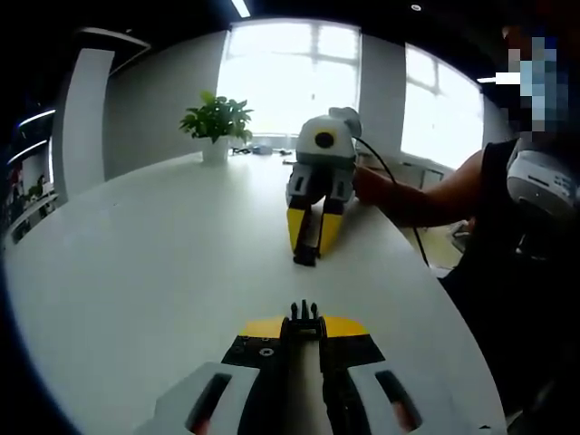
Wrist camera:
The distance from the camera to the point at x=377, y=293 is 16 centimetres.
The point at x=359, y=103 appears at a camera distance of 187 centimetres.
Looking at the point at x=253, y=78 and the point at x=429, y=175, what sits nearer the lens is the point at x=253, y=78.
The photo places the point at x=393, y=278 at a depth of 18 centimetres.
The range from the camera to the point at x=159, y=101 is 169 centimetres.
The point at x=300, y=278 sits 18 centimetres from the camera.
